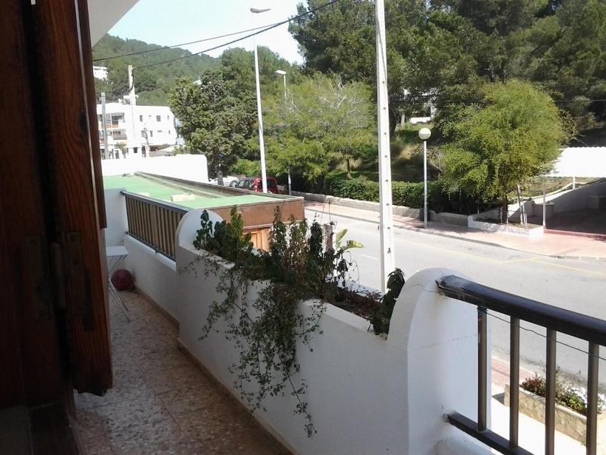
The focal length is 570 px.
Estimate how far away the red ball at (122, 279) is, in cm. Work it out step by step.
Edge pixels: (111, 279), (134, 279)
Physical span ~ 29.8 cm
Span in pixels = 134 - 111 = 23 px
Depth = focal length * physical span / span in pixels = 570 * 29.8 / 23 = 738.5 cm
